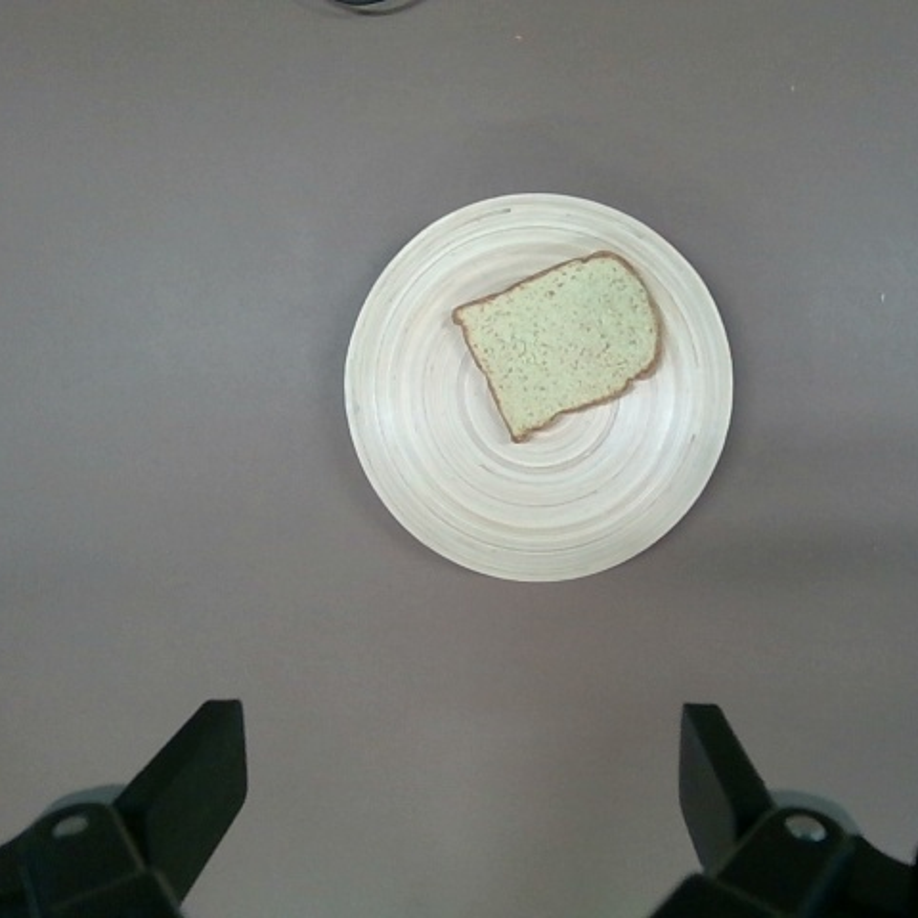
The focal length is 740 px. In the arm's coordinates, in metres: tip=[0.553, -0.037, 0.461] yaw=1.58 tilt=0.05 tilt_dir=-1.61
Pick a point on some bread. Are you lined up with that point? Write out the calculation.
Bread: at (561, 343)
Spot straight below the gripper: (523, 495)
Error right in the image ≈ 0.032 m
Error up in the image ≈ 0.122 m
Image right, in the arm's axes = (cos(yaw), sin(yaw)) = (cos(1.58), sin(1.58)) = (-0.009, 1.000)
Image up, in the arm's axes = (-sin(yaw), cos(yaw)) = (-1.000, -0.009)
Move = error right * image right + error up * image up = 0.032 * (-0.009, 1.000) + 0.122 * (-1.000, -0.009) = (-0.122, 0.031) m
Goal = tip + move = (0.553, -0.037) + (-0.122, 0.031) = (0.431, -0.006) m
Length of the move = sqrt((-0.122)^2 + 0.031^2) = 0.126 m
Lined up (within 0.02 m)? 0.126 >= 0.02, so no
